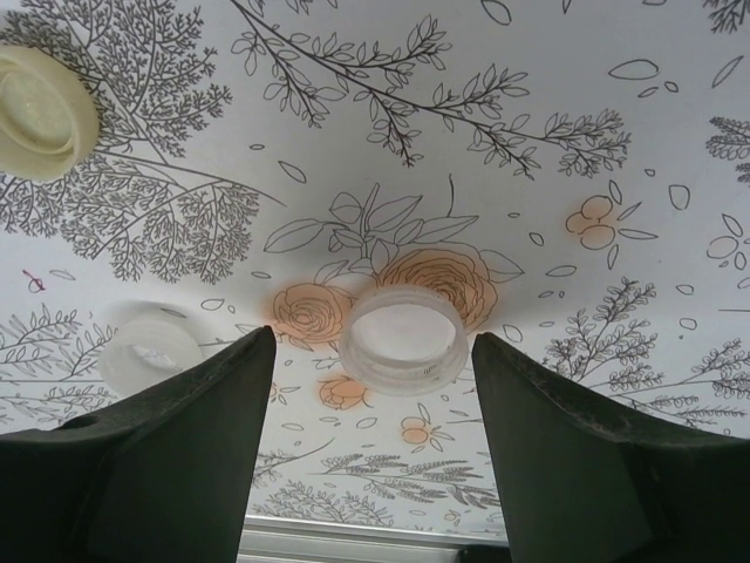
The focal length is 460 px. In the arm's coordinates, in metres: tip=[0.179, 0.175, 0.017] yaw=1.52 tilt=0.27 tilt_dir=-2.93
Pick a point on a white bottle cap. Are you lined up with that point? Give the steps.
White bottle cap: pixel (402, 338)
Where the gripper would land: (373, 323)
Error right in the image ≈ 0.010 m
Error up in the image ≈ -0.006 m
Image right, in the arm's axes = (cos(yaw), sin(yaw)) = (cos(1.52), sin(1.52)) = (0.051, 0.999)
Image up, in the arm's axes = (-sin(yaw), cos(yaw)) = (-0.999, 0.051)
Move = error right · image right + error up · image up = 0.010 · (0.051, 0.999) + (-0.006) · (-0.999, 0.051) = (0.007, 0.010) m
New position = tip + move = (0.179, 0.175) + (0.007, 0.010) = (0.186, 0.185) m
Length of the move = √(0.007² + 0.010²) = 0.012 m
Lined up (within 0.02 m)? 0.012 < 0.02, so yes
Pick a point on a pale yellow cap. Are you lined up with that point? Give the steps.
Pale yellow cap: pixel (41, 112)
Where the gripper would land: (373, 323)
Error right in the image ≈ -0.086 m
Error up in the image ≈ 0.069 m
Image right, in the arm's axes = (cos(yaw), sin(yaw)) = (cos(1.52), sin(1.52)) = (0.051, 0.999)
Image up, in the arm's axes = (-sin(yaw), cos(yaw)) = (-0.999, 0.051)
Move = error right · image right + error up · image up = -0.086 · (0.051, 0.999) + 0.069 · (-0.999, 0.051) = (-0.073, -0.082) m
New position = tip + move = (0.179, 0.175) + (-0.073, -0.082) = (0.106, 0.093) m
Length of the move = √((-0.073)² + (-0.082)²) = 0.110 m
Lined up (within 0.02 m)? 0.110 ≥ 0.02, so no
